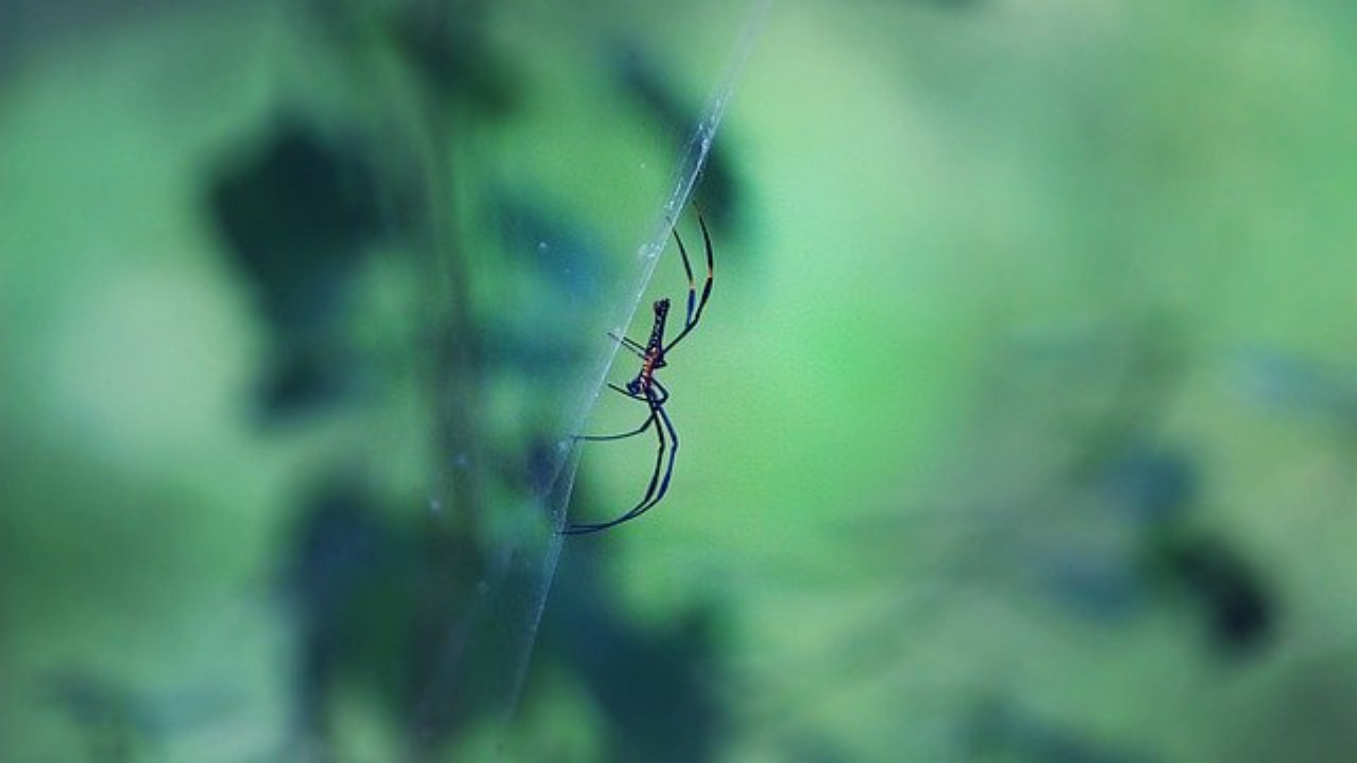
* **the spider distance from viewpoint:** 0.773 meters
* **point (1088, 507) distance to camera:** 0.808 meters
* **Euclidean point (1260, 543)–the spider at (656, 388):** 0.239 meters
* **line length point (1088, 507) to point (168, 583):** 0.345 meters
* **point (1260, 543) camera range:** 0.810 meters
